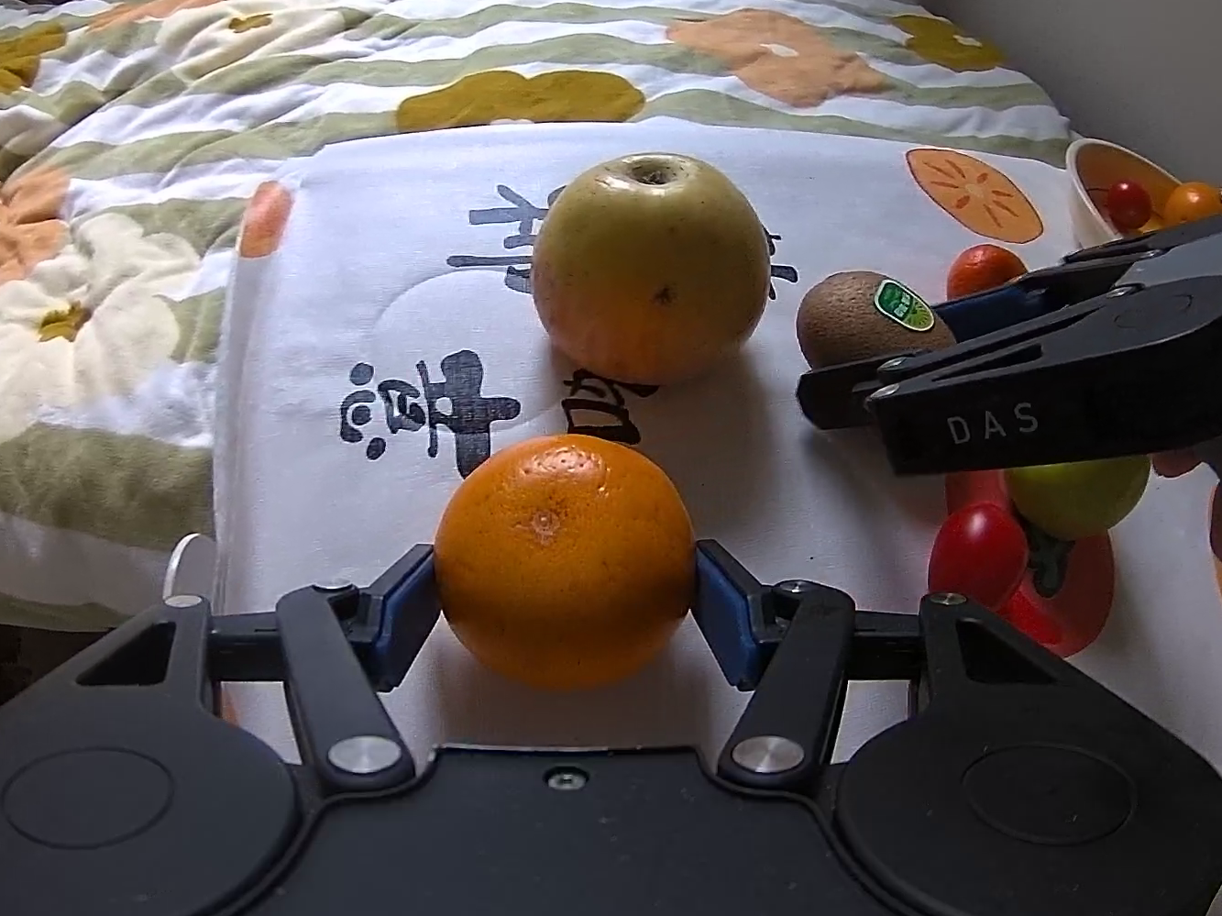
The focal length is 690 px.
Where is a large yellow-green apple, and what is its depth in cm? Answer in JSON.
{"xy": [650, 267], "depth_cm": 17.9}
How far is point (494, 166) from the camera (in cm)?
28.5
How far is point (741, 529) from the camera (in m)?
0.190
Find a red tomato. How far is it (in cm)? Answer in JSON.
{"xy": [977, 555], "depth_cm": 16.2}
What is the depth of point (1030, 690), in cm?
6.4
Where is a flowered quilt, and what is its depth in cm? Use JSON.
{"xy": [486, 24], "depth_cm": 78.2}
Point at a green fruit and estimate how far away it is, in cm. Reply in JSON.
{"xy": [1077, 495], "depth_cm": 16.4}
